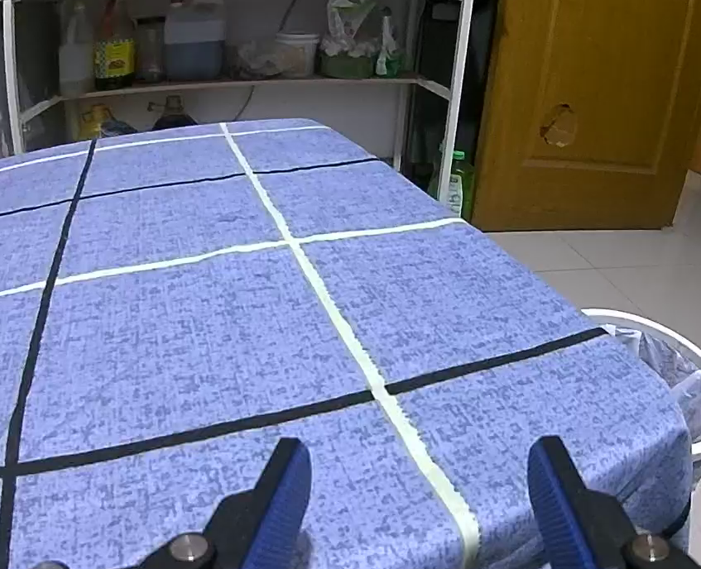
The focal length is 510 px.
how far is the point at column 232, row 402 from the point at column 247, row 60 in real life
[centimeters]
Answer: 121.8cm
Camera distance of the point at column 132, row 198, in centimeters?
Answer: 41.3cm
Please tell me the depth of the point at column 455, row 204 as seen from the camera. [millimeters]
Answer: 1276mm
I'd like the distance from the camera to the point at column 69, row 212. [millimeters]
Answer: 392mm
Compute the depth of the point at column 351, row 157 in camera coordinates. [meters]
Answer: 0.521m
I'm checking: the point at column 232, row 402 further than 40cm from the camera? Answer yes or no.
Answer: No
